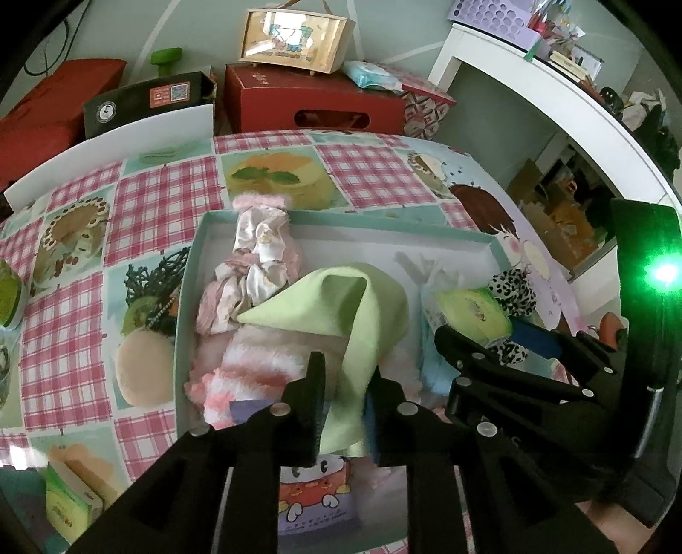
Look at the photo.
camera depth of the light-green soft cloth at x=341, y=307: 4.6 inches
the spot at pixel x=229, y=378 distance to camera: 4.5 inches
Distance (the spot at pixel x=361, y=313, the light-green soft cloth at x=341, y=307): 0.9 inches
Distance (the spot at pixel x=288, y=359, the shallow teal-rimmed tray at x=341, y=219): 4.8 inches
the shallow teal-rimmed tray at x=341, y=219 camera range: 8.0 inches
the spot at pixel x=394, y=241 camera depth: 9.2 inches
